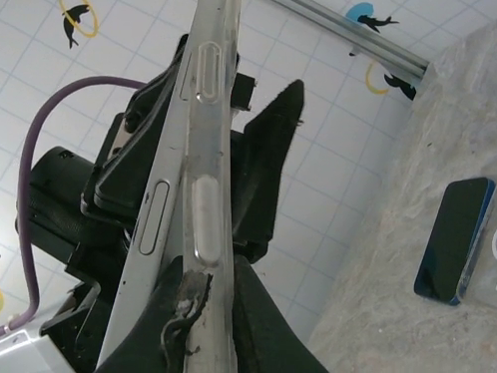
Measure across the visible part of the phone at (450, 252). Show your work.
True size ≈ 14.6 cm
Opposite edges: (435, 299), (476, 178)
Size in the image = √((476 − 435)² + (299 − 178)²) = 128 px
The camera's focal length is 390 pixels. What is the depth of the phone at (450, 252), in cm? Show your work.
Depth = focal length × true size / size in the image = 390 × 14.6 / 128 = 44.5 cm
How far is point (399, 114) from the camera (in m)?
0.806
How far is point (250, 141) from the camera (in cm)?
21.1
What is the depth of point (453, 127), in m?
0.565
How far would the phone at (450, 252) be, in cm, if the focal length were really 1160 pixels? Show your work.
Depth = focal length × true size / size in the image = 1160 × 14.6 / 128 = 132.3 cm
